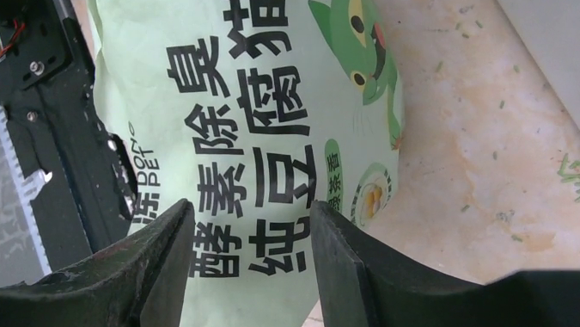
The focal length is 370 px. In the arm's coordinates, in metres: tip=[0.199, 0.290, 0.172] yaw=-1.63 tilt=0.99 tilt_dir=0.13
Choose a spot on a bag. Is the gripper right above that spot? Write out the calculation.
Bag: at (249, 89)
Spot straight below the gripper: (254, 207)
Error right in the image: about 0.005 m
Error up in the image: about 0.041 m
Image right, in the arm's axes = (cos(yaw), sin(yaw)) = (cos(-1.63), sin(-1.63)) = (-0.059, -0.998)
Image up, in the arm's axes = (-sin(yaw), cos(yaw)) = (0.998, -0.059)
Move = error right * image right + error up * image up = 0.005 * (-0.059, -0.998) + 0.041 * (0.998, -0.059) = (0.041, -0.007) m
Goal = tip + move = (0.199, 0.290) + (0.041, -0.007) = (0.240, 0.283) m
Length of the move = sqrt(0.041^2 + (-0.007)^2) = 0.042 m
Lined up (within 0.02 m)? 0.042 >= 0.02, so no
